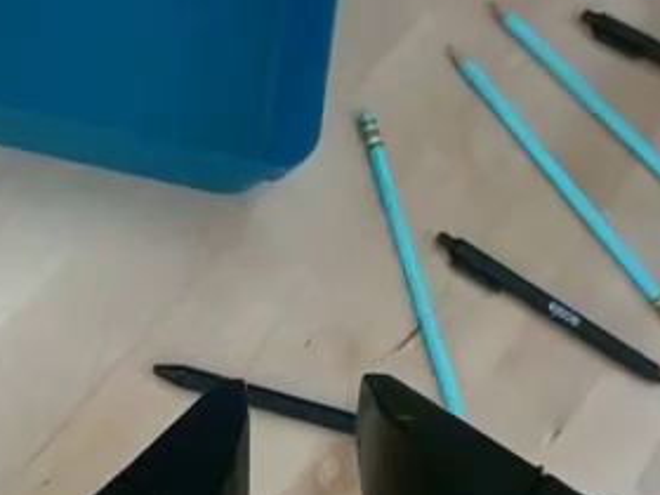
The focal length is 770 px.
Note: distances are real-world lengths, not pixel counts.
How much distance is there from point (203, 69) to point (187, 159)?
8.9cm

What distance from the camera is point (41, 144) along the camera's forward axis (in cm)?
31.1

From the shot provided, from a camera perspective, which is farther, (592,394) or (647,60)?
(647,60)

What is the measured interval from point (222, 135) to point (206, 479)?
0.305m

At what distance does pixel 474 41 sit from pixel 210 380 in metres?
0.232

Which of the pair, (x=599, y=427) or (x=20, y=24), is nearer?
(x=20, y=24)

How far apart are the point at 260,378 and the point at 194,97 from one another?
136 mm

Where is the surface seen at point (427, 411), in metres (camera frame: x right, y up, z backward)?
(0.011, -0.019, -0.091)

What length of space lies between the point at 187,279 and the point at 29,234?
2.89 inches

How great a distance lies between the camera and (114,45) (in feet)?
1.163

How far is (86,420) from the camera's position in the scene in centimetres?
31.5

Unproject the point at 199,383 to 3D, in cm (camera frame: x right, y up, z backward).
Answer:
(-5.8, -6.0, -33.1)

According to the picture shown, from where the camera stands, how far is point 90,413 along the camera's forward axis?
0.317 meters

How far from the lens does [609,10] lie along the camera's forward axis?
46.2 cm

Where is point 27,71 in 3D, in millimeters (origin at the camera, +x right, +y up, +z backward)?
(-139, 81, -337)

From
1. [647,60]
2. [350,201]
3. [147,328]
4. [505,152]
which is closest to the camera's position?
[147,328]

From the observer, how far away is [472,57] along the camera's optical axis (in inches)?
16.69

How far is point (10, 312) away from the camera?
0.313 meters

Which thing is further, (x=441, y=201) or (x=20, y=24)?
(x=441, y=201)

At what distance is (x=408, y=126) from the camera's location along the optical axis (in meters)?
0.402

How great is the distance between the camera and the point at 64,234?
1.078 ft

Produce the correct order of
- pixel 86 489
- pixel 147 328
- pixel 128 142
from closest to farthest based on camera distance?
pixel 128 142 → pixel 86 489 → pixel 147 328

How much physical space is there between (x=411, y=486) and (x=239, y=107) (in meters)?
0.309
